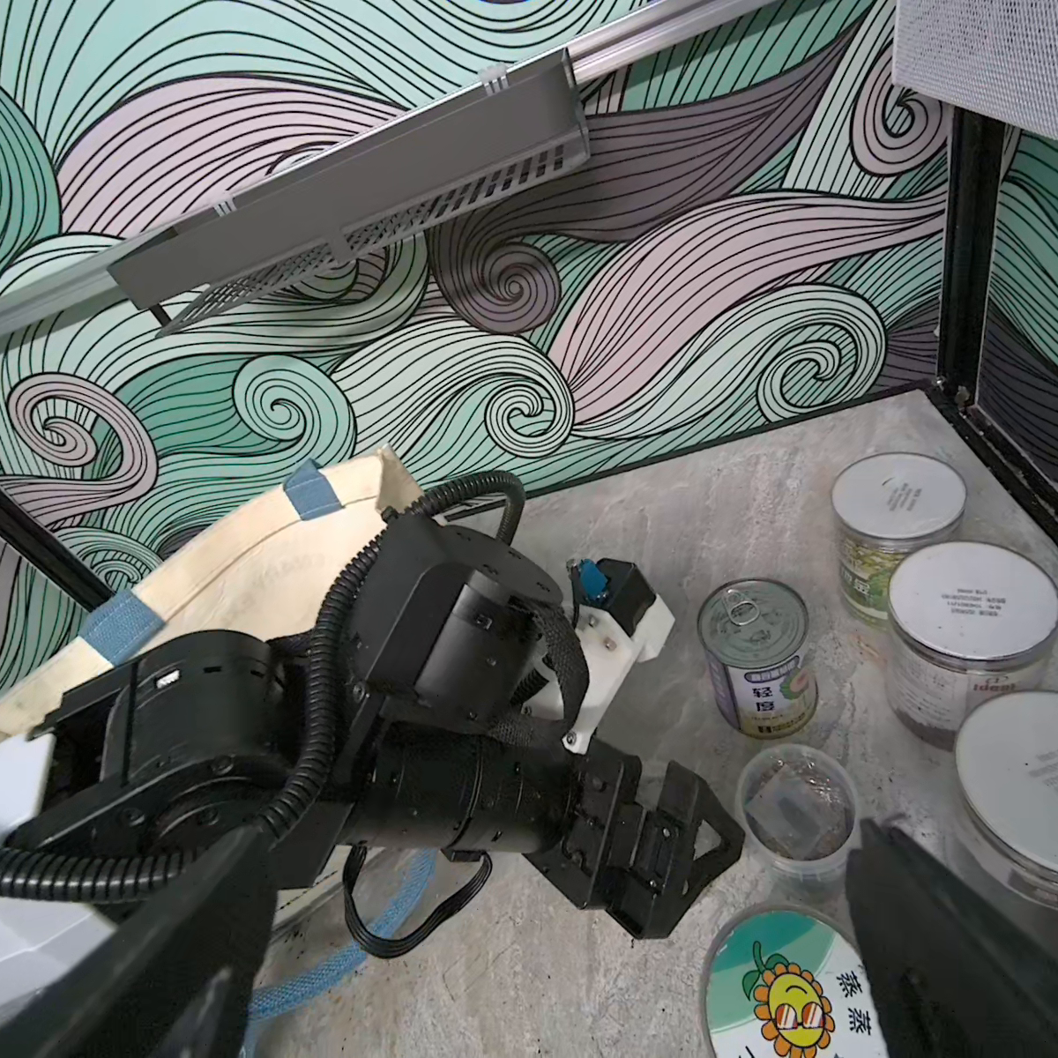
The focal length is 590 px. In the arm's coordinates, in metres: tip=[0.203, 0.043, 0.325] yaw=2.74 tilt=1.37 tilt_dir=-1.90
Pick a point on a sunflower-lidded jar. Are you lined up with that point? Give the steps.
Sunflower-lidded jar: at (789, 988)
Spot straight below the gripper: below the picture
Gap right in the picture ≈ 0.033 m
Gap up in the picture ≈ 0.047 m
Picture right, in the arm's axes = (cos(yaw), sin(yaw)) = (cos(2.74), sin(2.74)) = (-0.920, 0.391)
Picture up, in the arm's axes = (-sin(yaw), cos(yaw)) = (-0.391, -0.920)
Move = gap right × picture right + gap up × picture up = 0.033 × (-0.920, 0.391) + 0.047 × (-0.391, -0.920) = (-0.049, -0.030) m
Goal = tip + move = (0.203, 0.043) + (-0.049, -0.030) = (0.154, 0.013) m
Distance to move = √((-0.049)² + (-0.030)²) = 0.057 m
Lined up (within 0.02 m)? 0.057 ≥ 0.02, so no
